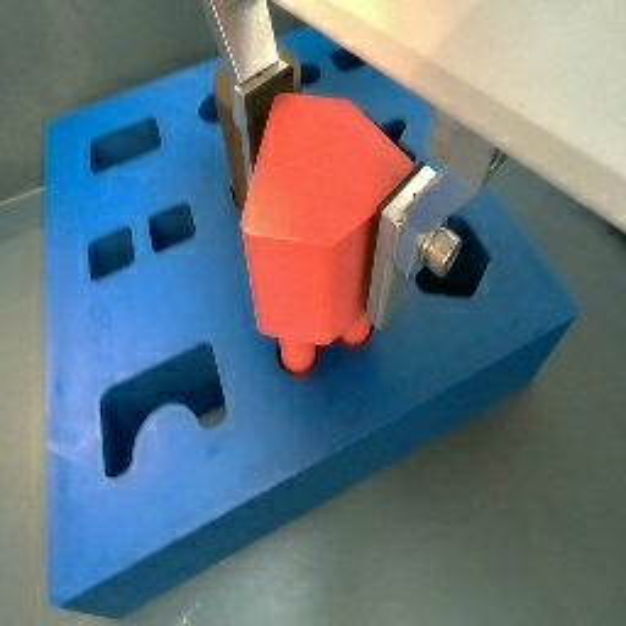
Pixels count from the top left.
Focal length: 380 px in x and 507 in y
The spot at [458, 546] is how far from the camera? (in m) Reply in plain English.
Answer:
The distance between the lens and the spot at [458, 546] is 0.171 meters.
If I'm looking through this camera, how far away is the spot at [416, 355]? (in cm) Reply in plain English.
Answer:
In camera coordinates, the spot at [416, 355] has a depth of 15.8 centimeters.
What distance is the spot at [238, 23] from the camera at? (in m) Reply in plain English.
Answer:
The distance between the lens and the spot at [238, 23] is 0.126 meters.
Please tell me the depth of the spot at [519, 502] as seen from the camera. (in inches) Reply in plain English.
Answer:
The distance between the lens and the spot at [519, 502] is 7.0 inches.
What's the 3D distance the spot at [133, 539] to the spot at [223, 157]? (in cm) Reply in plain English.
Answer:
The distance from the spot at [133, 539] to the spot at [223, 157] is 15.3 centimeters.
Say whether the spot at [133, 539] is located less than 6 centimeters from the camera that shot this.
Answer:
no
